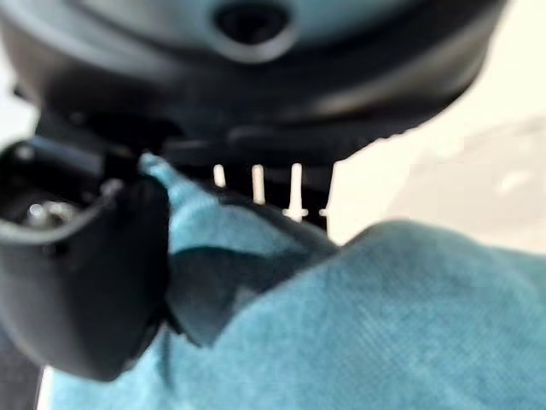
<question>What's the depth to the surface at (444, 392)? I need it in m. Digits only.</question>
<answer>0.066</answer>
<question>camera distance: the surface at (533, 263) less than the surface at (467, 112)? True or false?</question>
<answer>true</answer>
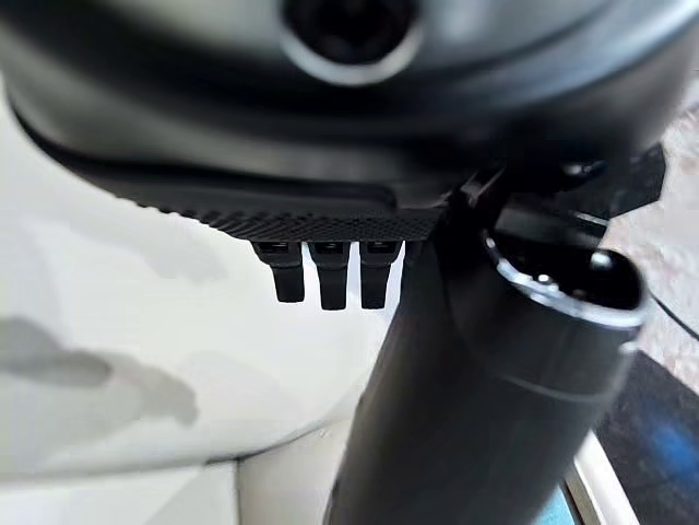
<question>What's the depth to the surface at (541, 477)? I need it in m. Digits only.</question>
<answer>0.077</answer>
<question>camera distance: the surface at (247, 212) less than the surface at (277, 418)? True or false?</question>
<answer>true</answer>
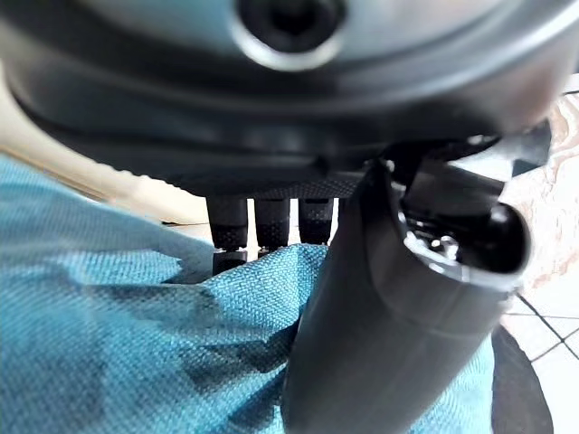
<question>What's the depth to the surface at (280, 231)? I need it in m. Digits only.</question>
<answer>0.125</answer>
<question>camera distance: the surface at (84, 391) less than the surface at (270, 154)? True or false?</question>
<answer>false</answer>
